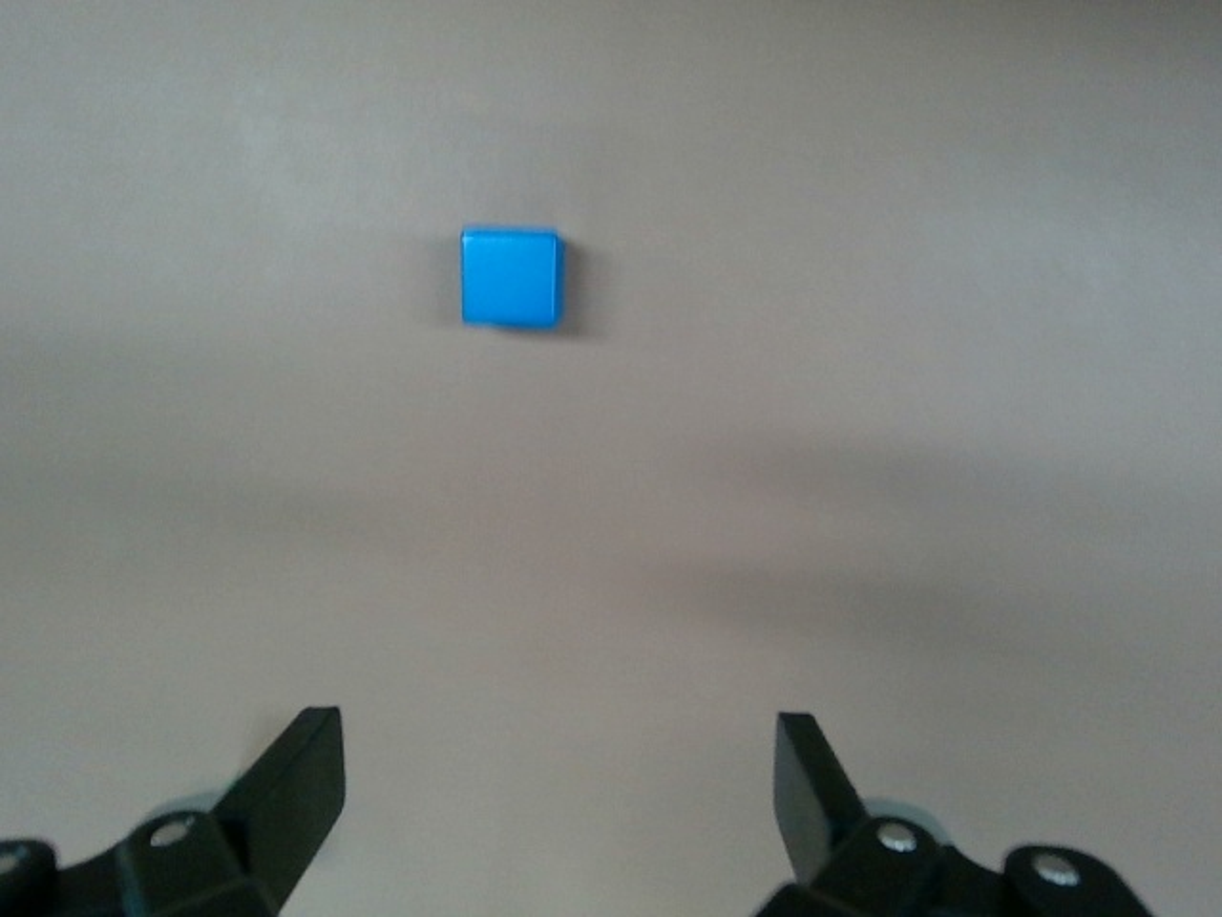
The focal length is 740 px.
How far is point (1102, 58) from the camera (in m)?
0.391
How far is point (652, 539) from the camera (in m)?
0.460
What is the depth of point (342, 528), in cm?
46.3
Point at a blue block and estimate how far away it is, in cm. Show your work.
Location: (510, 262)
Edges: (463, 277), (562, 277)
Size in the image = 562 - 463 = 99 px
Physical size: about 5.2 cm
Distance = focal length * physical size / size in the image = 740 * 5.2 / 99 = 38.9 cm
